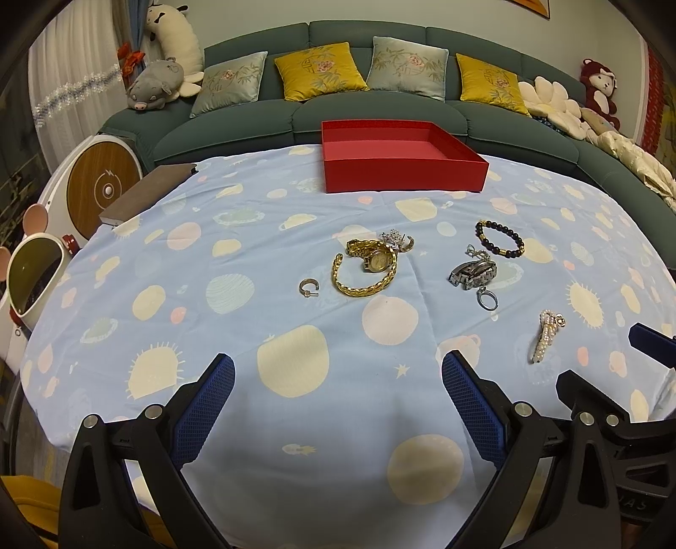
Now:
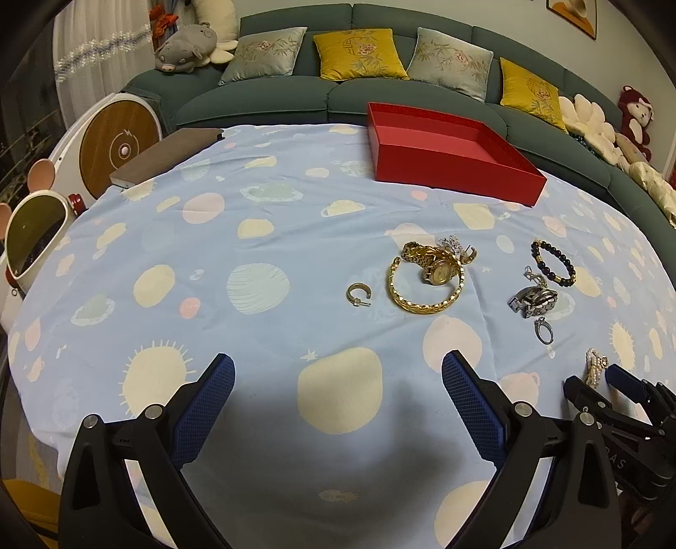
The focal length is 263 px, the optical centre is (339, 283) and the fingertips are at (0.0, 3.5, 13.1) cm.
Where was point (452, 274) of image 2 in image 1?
[389, 261]
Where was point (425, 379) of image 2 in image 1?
[366, 348]
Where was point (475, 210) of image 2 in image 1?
[417, 204]
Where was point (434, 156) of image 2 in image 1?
[378, 162]
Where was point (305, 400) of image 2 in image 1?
[266, 372]
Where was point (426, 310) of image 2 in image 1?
[364, 292]
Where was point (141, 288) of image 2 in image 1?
[138, 306]
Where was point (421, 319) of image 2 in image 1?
[360, 300]
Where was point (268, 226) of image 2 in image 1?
[236, 244]
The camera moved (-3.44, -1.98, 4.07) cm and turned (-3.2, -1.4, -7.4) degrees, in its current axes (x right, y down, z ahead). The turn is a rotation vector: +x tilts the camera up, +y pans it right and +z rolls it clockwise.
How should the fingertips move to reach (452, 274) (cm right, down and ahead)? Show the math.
Same point in image 1: (389, 261)
Lens distortion: too large to triangulate
Depth ≈ 19.5 cm
Right of the camera ≈ 9.0 cm
Down from the camera ≈ -0.7 cm
Offset = (right, down, depth) − fingertips = (9.0, -0.7, 19.5) − (0.0, 3.5, 13.1) = (9.0, -4.2, 6.4) cm
If I closed now, would that point be between the fingertips? no
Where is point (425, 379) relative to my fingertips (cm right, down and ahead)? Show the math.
Same point in image 1: (366, 348)
Lens distortion: too large to triangulate
Depth ≈ 14.7 cm
Right of the camera ≈ 5.3 cm
Down from the camera ≈ 5.8 cm
Offset = (right, down, depth) − fingertips = (5.3, 5.8, 14.7) − (0.0, 3.5, 13.1) = (5.3, 2.3, 1.6) cm
If I closed now, would that point be between the fingertips? no
